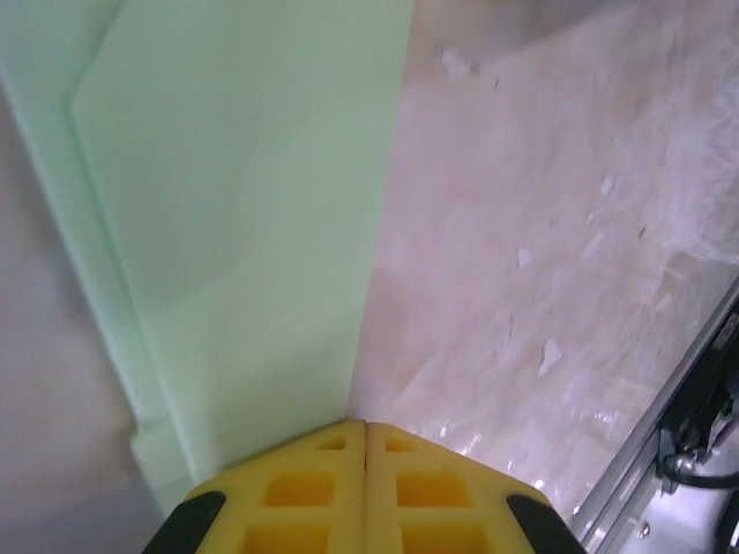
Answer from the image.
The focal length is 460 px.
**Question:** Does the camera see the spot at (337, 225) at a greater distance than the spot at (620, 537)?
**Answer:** Nope.

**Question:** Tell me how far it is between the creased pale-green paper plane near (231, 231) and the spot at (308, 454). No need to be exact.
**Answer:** About 39 mm.

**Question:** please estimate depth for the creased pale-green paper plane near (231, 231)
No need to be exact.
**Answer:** About 66 mm.

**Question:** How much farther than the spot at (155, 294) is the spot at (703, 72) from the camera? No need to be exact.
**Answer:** About 117 mm.

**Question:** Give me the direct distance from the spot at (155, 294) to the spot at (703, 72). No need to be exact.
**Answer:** About 218 mm.

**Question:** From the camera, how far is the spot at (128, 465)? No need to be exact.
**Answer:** About 65 mm.

